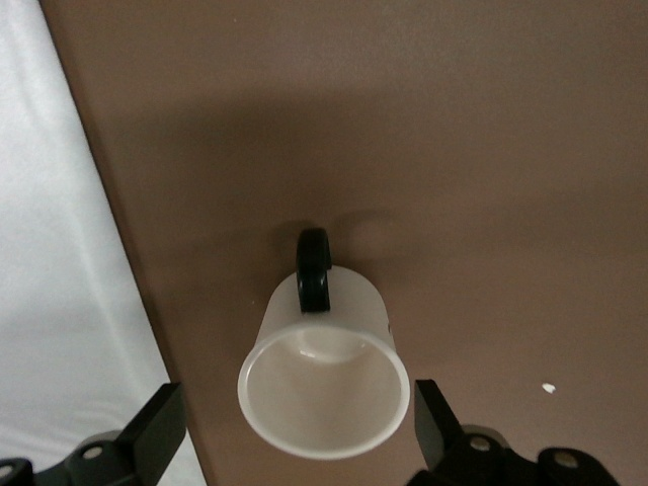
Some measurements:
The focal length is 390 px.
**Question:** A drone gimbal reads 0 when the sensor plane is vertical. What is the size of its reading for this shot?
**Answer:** 69 degrees

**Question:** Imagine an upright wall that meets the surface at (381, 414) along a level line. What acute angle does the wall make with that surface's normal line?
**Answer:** 89 degrees

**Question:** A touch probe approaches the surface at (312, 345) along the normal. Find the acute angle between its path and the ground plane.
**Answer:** 86 degrees

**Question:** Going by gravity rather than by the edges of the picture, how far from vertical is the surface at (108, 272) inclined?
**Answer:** 90 degrees

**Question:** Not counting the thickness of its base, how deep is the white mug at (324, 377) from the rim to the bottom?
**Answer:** 7.9 cm

